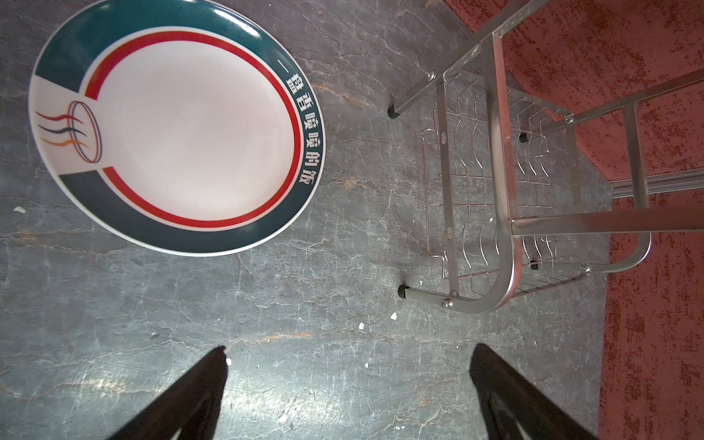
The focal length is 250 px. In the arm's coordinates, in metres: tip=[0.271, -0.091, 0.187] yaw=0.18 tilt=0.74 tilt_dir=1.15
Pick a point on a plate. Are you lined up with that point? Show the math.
Plate: at (177, 120)
Spot straight below the gripper: (269, 290)
Offset right in the picture ≈ -0.084 m
Offset up in the picture ≈ 0.137 m
Picture right, in the arm's axes = (cos(yaw), sin(yaw)) = (cos(0.18), sin(0.18)) = (0.984, 0.179)
Picture up, in the arm's axes = (-sin(yaw), cos(yaw)) = (-0.179, 0.984)
Move = offset right · picture right + offset up · picture up = -0.084 · (0.984, 0.179) + 0.137 · (-0.179, 0.984) = (-0.107, 0.120) m
Goal = tip + move = (0.271, -0.091) + (-0.107, 0.120) = (0.164, 0.029) m
Length of the move = √((-0.107)² + 0.120²) = 0.161 m
Lined up (within 0.02 m)? 0.161 ≥ 0.02, so no
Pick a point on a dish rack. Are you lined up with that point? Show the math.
Dish rack: at (477, 242)
Spot straight below the gripper: (269, 290)
Offset right in the picture ≈ 0.327 m
Offset up in the picture ≈ 0.050 m
Picture right, in the arm's axes = (cos(yaw), sin(yaw)) = (cos(0.18), sin(0.18)) = (0.984, 0.179)
Picture up, in the arm's axes = (-sin(yaw), cos(yaw)) = (-0.179, 0.984)
Move = offset right · picture right + offset up · picture up = 0.327 · (0.984, 0.179) + 0.050 · (-0.179, 0.984) = (0.313, 0.108) m
Goal = tip + move = (0.271, -0.091) + (0.313, 0.108) = (0.584, 0.017) m
Length of the move = √(0.313² + 0.108²) = 0.331 m
Lined up (within 0.02 m)? 0.331 ≥ 0.02, so no
